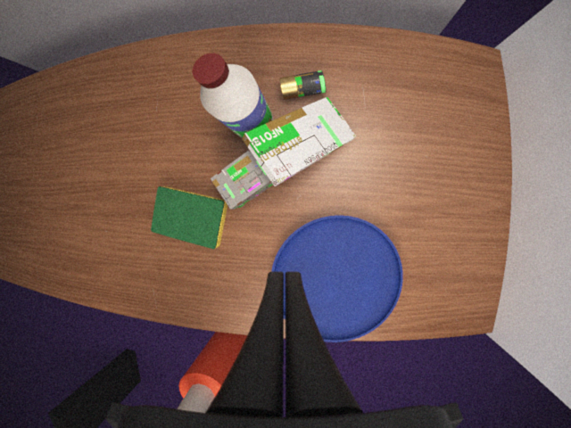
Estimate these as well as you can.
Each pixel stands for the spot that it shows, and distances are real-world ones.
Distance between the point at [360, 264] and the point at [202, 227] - 0.234 m
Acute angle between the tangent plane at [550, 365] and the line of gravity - 0°
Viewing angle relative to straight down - 6°
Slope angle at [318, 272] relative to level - 0°
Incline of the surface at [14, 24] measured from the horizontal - 90°
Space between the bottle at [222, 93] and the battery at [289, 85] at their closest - 0.024 m
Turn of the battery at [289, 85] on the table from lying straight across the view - 10°
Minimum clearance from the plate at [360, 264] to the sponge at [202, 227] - 0.085 m
